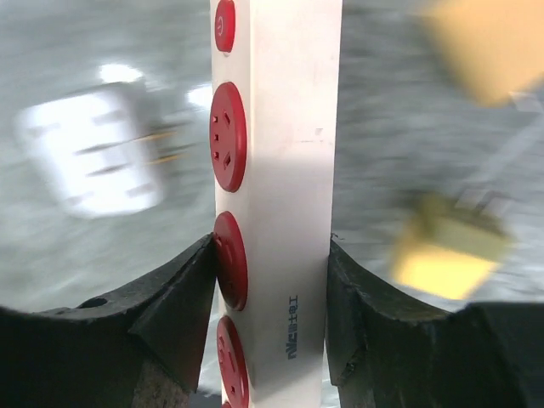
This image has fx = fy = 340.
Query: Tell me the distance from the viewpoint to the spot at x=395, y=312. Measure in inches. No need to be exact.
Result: 3 in
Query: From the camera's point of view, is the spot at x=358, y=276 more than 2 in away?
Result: yes
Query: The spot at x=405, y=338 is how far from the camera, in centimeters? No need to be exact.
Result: 5 cm
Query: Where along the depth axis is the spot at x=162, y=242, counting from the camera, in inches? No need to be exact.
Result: 9 in
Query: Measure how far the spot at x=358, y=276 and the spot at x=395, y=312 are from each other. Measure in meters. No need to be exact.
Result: 0.03 m
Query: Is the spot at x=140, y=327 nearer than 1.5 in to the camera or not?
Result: no
